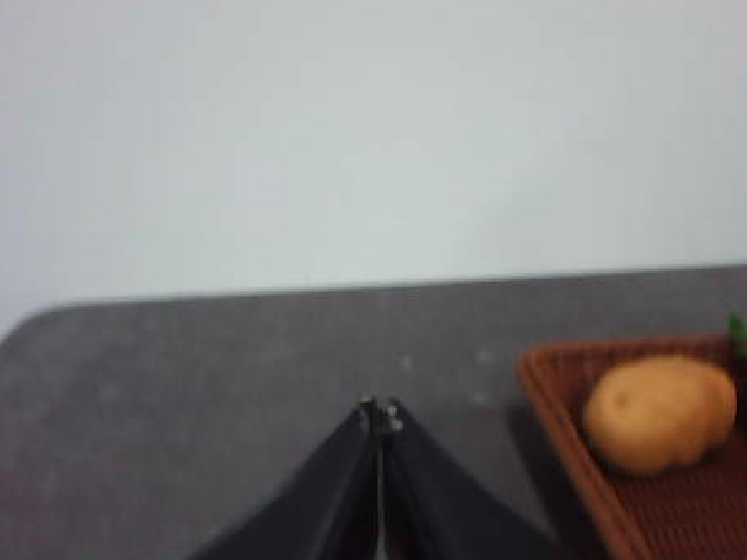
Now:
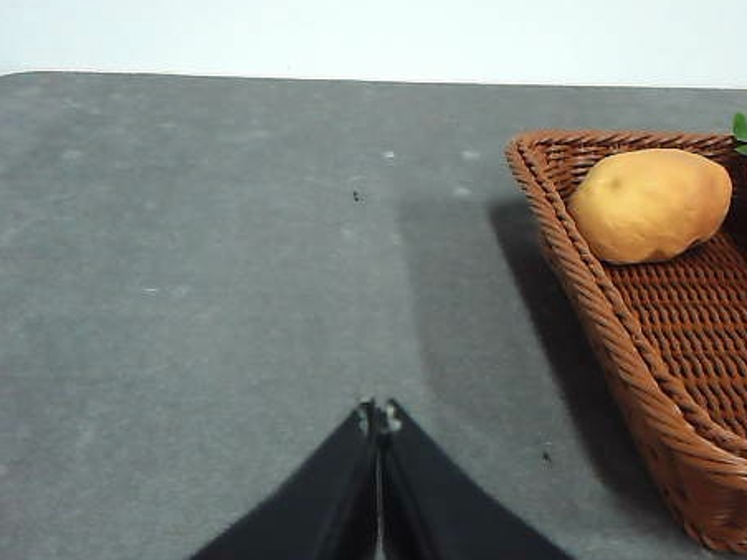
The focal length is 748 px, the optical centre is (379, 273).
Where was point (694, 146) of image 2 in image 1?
[694, 350]
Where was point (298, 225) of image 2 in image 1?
hidden
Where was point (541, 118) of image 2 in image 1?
[549, 311]
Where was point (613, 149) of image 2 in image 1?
[618, 359]
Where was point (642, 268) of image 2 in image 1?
[661, 477]
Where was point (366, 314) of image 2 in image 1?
hidden
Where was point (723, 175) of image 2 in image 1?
[724, 382]
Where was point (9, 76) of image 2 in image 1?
[49, 313]
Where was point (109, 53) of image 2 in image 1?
[143, 283]
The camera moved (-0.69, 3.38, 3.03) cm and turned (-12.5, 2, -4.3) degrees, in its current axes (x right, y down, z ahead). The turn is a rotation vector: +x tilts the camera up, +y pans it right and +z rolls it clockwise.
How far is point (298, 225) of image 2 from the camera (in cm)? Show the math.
Same point in image 1: hidden, so can't triangulate
Estimated depth ≈ 47.3 cm
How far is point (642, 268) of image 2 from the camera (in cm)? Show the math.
Same point in image 1: (661, 477)
Lens distortion: small
With the camera's turn undone = (661, 477) rotated by (12.5, -2, 4.3) degrees = (613, 326)
Disparity in y = 326 - 268 = 58 px
Pixels from centre = 326 - 273 = 53 px
Depth = (focal length * move down - pixels from centre * move ahead) / disparity = (748 * 3.38 - 53 * 3.03) / 58 = (2528.24 - 160.59) / 58 = 2367.65 / 58 = 40.8 cm
